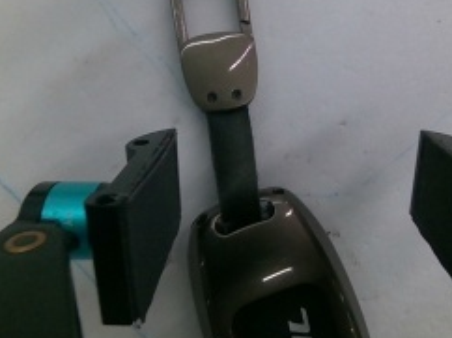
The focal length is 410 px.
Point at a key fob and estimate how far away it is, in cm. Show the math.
Location: (275, 299)
Edges: (198, 310), (343, 267)
Span in the image = sqrt((343 - 198)**2 + (310 - 267)**2) = 151 px
True span ~ 3.7 cm
Depth = focal length * true span / span in the image = 410 * 3.7 / 151 = 10.0 cm
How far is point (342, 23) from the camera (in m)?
0.120
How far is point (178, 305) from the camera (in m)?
0.113
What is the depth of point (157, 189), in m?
0.080
